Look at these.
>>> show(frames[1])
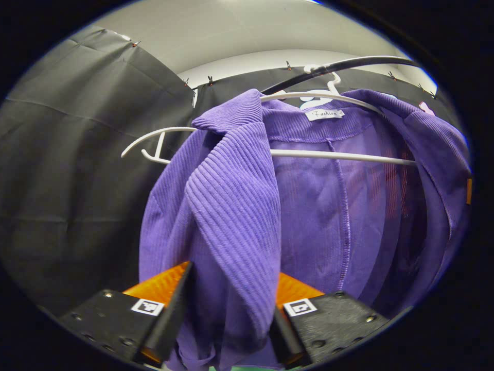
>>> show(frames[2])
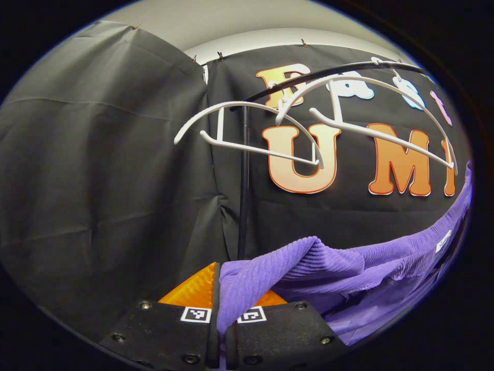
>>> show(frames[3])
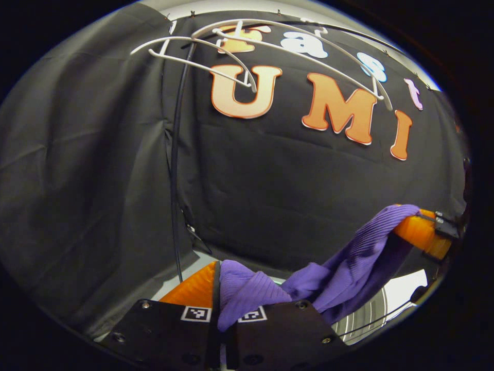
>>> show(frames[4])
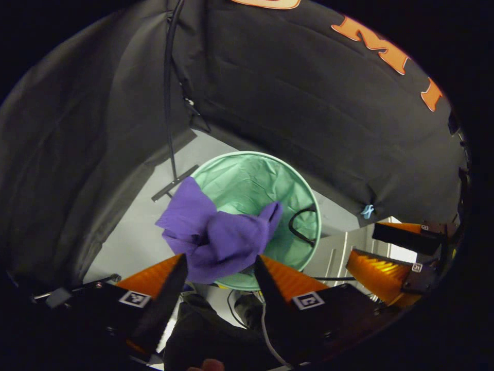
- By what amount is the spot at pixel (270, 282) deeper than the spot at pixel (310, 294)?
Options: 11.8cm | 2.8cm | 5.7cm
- 2.8cm
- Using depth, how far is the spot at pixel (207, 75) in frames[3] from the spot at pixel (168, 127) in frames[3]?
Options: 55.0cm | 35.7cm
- 35.7cm
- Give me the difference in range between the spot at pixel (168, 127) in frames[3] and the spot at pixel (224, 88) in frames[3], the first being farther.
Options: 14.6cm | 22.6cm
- 14.6cm
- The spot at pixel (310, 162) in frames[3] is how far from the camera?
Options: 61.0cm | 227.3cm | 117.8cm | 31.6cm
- 61.0cm
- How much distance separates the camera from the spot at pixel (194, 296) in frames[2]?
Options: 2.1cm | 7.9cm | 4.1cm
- 7.9cm
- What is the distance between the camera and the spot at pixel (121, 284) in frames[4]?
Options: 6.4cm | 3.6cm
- 6.4cm
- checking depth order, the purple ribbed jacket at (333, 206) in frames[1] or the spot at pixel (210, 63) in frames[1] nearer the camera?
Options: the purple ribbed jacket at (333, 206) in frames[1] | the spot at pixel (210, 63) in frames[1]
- the purple ribbed jacket at (333, 206) in frames[1]
